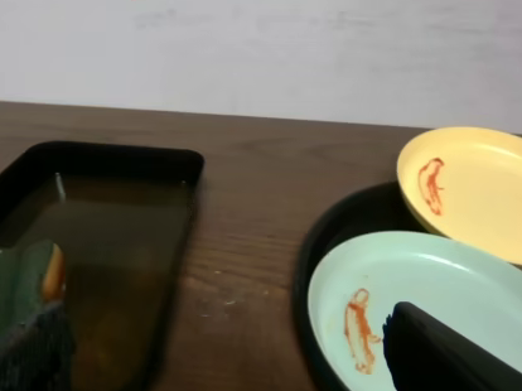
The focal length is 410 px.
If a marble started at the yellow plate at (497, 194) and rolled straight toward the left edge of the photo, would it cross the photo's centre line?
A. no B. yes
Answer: B. yes
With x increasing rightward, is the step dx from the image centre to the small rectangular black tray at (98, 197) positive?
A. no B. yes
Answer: A. no
